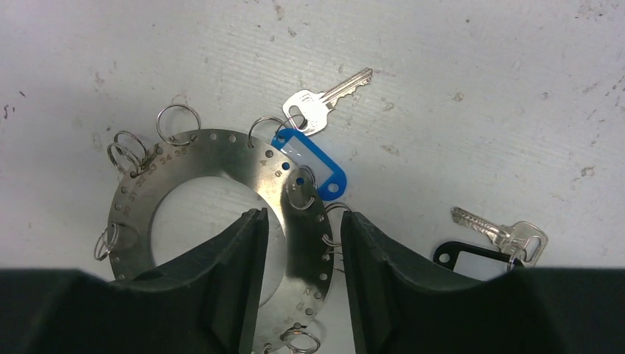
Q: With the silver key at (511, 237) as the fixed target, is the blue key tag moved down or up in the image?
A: down
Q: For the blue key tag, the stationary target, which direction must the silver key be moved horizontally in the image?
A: left
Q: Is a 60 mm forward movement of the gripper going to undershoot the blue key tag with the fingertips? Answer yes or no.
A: no
